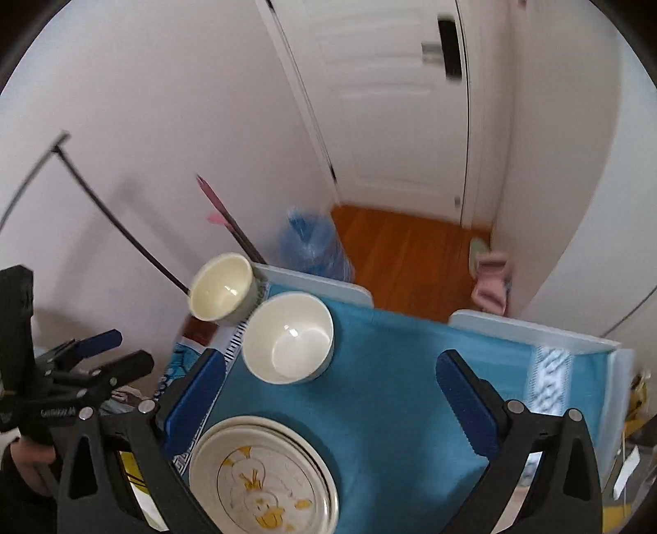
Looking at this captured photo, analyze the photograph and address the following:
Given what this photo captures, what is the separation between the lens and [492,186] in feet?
3.176

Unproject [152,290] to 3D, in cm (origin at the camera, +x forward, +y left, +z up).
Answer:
(69.1, 55.5, -4.2)

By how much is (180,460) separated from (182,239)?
687mm

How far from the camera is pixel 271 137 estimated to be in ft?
3.139

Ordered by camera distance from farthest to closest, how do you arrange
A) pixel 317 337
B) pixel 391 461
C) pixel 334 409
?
pixel 317 337
pixel 334 409
pixel 391 461

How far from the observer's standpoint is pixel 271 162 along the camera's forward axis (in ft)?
3.321

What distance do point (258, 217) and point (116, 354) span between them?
78.8 centimetres

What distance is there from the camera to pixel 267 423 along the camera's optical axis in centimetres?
24.3

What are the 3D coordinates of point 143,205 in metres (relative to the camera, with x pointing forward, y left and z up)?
(0.593, 0.533, 0.212)

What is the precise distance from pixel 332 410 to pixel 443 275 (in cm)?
104.1

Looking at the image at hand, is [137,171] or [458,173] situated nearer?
[137,171]

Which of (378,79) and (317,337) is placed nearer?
(317,337)

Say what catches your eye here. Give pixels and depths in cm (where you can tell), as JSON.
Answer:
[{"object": "white bowl", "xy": [288, 337], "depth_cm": 32.8}, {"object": "cream bowl", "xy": [222, 288], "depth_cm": 39.4}, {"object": "plates", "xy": [263, 477], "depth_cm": 22.4}, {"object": "blue water bottle", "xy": [312, 247]}]

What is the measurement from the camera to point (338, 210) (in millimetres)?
1559

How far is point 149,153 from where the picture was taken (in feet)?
1.796

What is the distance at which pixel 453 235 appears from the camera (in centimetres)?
123.6

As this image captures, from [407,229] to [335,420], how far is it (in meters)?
1.248

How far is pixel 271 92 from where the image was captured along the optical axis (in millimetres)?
848
